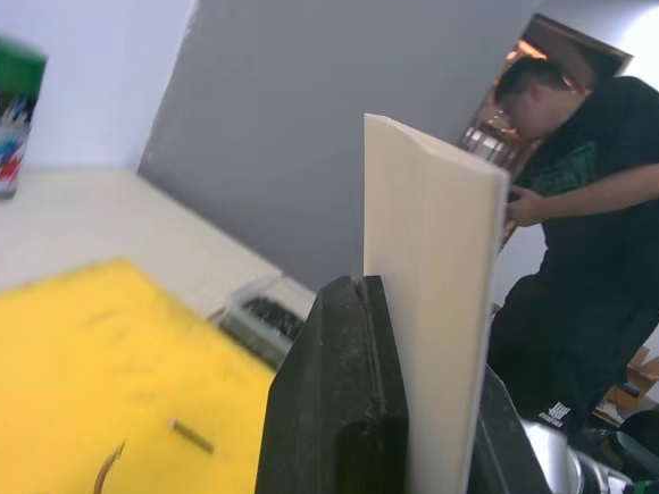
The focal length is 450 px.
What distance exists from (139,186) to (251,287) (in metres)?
0.348

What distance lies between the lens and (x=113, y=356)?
0.411 meters

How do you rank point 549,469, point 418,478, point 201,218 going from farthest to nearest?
point 201,218, point 549,469, point 418,478

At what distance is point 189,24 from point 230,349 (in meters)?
0.635

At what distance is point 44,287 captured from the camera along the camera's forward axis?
17.67 inches

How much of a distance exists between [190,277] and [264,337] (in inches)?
6.39

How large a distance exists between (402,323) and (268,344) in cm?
46.0

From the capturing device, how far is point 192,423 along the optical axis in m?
0.386

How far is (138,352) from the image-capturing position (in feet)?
1.409

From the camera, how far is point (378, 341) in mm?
67

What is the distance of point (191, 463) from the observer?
1.147 ft

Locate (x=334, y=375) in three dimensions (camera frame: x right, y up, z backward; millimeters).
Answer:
(1, -18, -62)

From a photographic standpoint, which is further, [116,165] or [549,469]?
[116,165]

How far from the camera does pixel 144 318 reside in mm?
477

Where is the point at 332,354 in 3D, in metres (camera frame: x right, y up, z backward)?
(0.000, -0.016, -0.064)

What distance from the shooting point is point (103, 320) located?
44.6 centimetres
